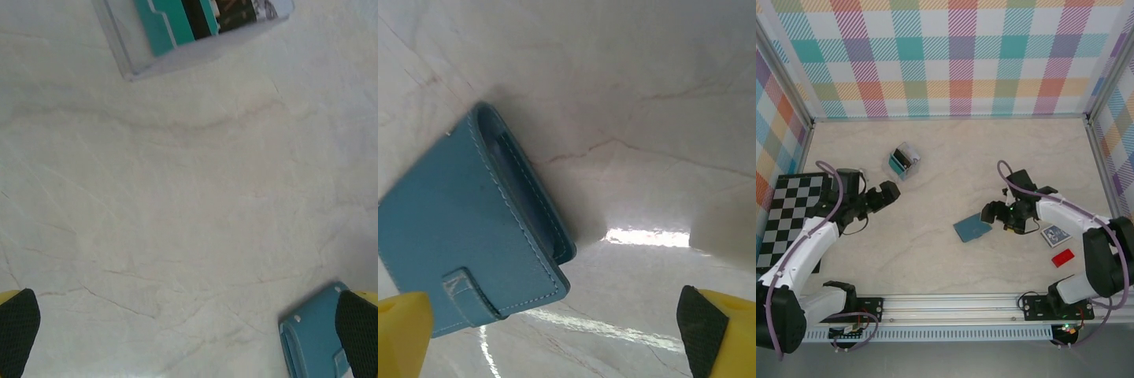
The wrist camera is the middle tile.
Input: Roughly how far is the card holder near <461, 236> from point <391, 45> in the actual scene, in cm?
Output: 9.2 cm.
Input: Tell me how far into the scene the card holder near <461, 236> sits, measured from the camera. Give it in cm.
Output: 12.8 cm.
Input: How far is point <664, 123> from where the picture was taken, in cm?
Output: 10.0 cm.
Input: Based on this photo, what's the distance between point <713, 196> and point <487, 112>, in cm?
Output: 8.6 cm.
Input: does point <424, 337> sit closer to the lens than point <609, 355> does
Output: Yes.
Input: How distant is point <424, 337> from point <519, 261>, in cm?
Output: 4.1 cm.
